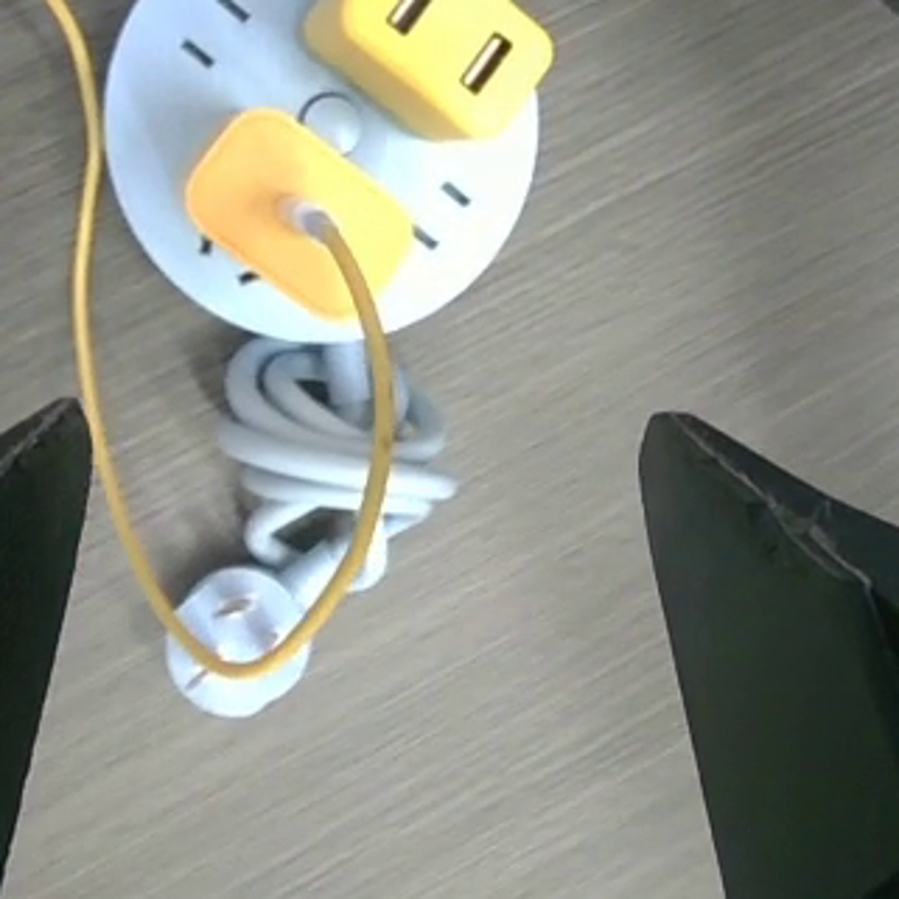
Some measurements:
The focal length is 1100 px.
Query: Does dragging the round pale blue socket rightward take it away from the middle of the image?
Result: No.
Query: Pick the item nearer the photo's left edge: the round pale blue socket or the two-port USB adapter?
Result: The round pale blue socket.
